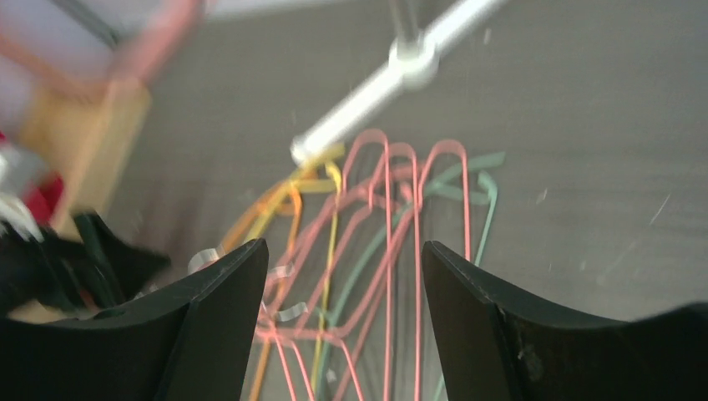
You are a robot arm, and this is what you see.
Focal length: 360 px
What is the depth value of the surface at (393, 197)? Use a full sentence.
From the viewpoint of this photo, the surface at (393, 197) is 400 millimetres away.
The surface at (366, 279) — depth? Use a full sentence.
From the viewpoint of this photo, the surface at (366, 279) is 381 millimetres away.
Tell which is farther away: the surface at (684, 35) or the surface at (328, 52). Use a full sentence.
Seen from the camera, of the surface at (684, 35) and the surface at (328, 52) the further one is the surface at (328, 52).
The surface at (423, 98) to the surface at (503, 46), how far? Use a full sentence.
The surface at (423, 98) and the surface at (503, 46) sit about 108 millimetres from each other.
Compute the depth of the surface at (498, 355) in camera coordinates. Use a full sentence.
The camera sees the surface at (498, 355) at a depth of 78 millimetres.
